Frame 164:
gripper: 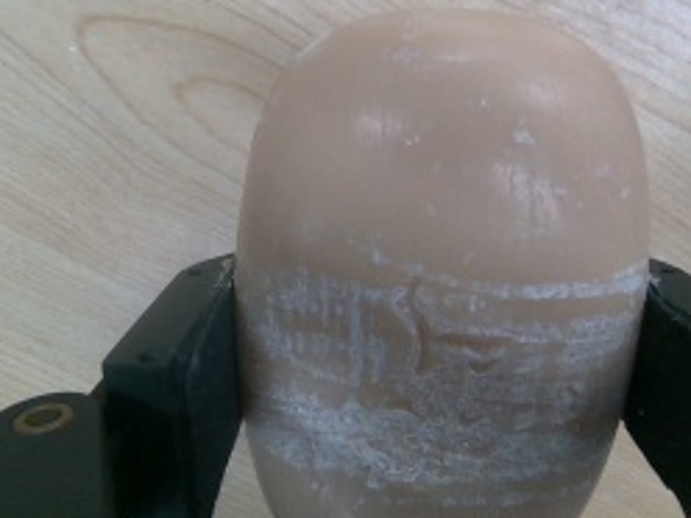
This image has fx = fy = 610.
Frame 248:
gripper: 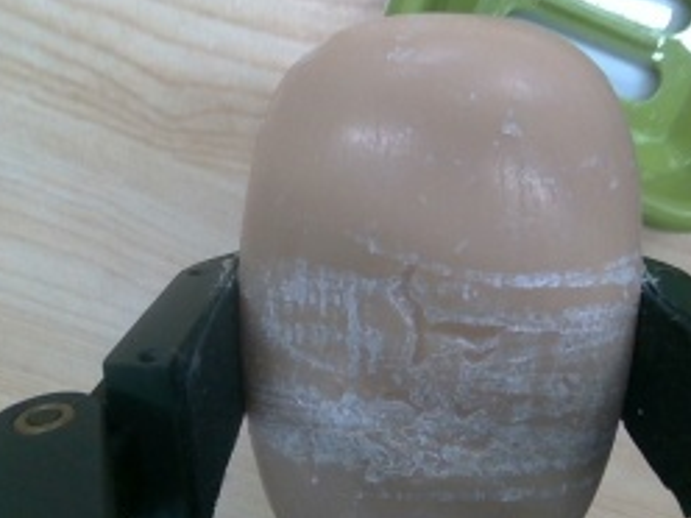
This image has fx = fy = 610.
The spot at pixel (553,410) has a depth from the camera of 3.0 inches.
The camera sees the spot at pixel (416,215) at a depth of 2.8 inches.
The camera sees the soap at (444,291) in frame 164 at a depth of 2.7 inches.
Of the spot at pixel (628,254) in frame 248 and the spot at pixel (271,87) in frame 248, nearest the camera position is the spot at pixel (628,254) in frame 248.
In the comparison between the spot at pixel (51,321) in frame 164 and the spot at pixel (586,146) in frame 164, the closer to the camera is the spot at pixel (586,146) in frame 164.
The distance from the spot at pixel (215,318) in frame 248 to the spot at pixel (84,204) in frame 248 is 4.5 inches.
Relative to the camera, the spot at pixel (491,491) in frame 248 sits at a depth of 3.1 inches.
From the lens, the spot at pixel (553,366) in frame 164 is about 2.9 inches away.
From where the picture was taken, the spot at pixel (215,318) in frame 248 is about 3.2 inches away.
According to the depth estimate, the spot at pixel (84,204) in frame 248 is 7.0 inches from the camera.
